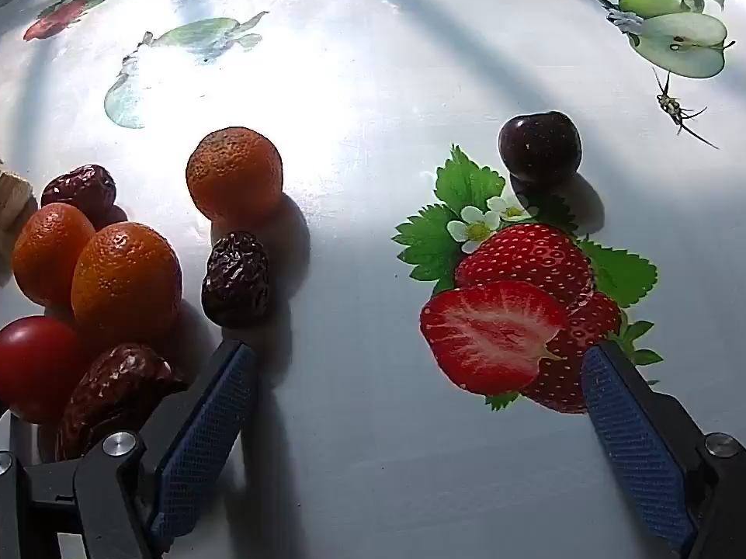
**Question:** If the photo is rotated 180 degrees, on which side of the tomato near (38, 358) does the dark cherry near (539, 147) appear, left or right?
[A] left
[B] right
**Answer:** [A]

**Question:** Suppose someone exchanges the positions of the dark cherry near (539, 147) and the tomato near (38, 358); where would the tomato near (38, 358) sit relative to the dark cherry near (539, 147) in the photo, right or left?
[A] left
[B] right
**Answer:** [B]

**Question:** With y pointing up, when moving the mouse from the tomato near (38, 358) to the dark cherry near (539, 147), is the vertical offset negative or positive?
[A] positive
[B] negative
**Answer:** [A]

